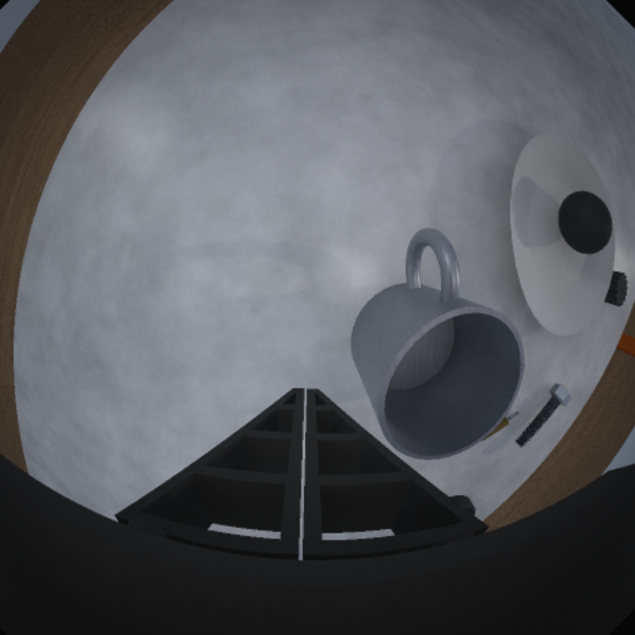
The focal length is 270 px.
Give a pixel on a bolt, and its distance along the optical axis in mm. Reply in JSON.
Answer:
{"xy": [547, 410], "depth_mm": 215}

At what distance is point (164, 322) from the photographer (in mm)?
190

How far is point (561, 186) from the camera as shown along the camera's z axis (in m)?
0.168

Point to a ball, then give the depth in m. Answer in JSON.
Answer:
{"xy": [585, 223], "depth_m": 0.134}

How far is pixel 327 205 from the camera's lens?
0.175 meters

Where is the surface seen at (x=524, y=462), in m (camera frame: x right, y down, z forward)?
(0.278, 0.191, 0.253)

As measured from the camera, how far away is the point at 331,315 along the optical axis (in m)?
0.194

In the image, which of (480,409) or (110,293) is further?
(110,293)

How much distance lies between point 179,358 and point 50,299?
0.166 meters

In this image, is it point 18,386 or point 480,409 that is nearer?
point 480,409

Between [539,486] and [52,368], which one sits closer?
[52,368]

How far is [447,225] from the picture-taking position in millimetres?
181

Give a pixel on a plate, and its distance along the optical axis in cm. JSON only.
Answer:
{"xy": [539, 243], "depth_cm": 18.2}

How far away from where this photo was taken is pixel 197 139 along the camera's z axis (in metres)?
0.158

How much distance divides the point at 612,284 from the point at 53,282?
0.610 metres

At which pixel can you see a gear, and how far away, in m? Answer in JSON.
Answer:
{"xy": [612, 293], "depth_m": 0.184}

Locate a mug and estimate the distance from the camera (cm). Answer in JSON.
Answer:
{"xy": [443, 365], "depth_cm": 20.4}

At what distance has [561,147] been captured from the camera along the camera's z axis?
0.144m

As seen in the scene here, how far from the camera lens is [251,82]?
0.148 meters

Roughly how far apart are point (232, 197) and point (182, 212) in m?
0.040

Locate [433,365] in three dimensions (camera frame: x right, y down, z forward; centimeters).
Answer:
(9.4, 3.9, 20.3)

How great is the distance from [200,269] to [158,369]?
0.095 meters
